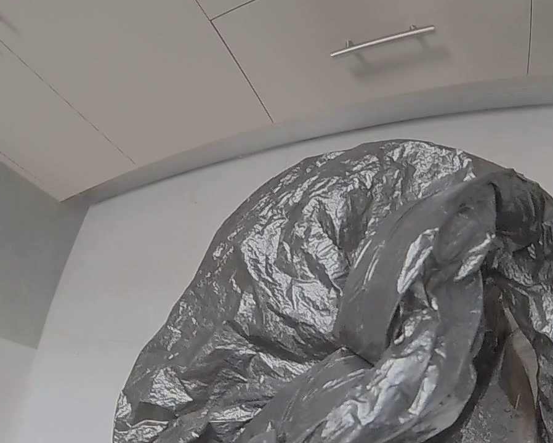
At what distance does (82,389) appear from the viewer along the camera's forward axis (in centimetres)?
61.7

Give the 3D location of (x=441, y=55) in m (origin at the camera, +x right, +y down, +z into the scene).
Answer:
(0.251, -0.262, 0.441)

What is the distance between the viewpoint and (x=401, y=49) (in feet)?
1.467

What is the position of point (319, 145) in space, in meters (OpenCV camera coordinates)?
(0.094, -0.166, 0.693)

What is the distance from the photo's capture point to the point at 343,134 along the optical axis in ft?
2.240

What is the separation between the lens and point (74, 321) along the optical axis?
0.754 metres

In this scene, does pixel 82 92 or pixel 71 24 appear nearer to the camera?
pixel 71 24

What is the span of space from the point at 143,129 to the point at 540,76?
0.772 m

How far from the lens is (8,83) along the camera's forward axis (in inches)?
21.44

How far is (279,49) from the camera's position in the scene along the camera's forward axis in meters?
0.483

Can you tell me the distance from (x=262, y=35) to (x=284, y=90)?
0.348 ft

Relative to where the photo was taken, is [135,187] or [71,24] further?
[135,187]

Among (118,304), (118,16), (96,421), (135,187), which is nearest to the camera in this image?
(118,16)

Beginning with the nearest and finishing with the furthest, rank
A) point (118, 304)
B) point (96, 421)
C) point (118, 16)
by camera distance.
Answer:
point (118, 16)
point (96, 421)
point (118, 304)

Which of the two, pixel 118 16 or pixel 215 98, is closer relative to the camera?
pixel 118 16

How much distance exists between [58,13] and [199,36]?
9.84 inches

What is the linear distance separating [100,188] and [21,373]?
0.639 m

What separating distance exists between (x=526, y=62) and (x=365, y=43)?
262mm

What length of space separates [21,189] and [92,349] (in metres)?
0.560

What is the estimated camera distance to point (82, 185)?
0.855m

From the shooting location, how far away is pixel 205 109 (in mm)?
604

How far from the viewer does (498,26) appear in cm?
37.5

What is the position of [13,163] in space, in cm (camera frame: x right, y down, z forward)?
(-77.1, -19.7, 78.1)
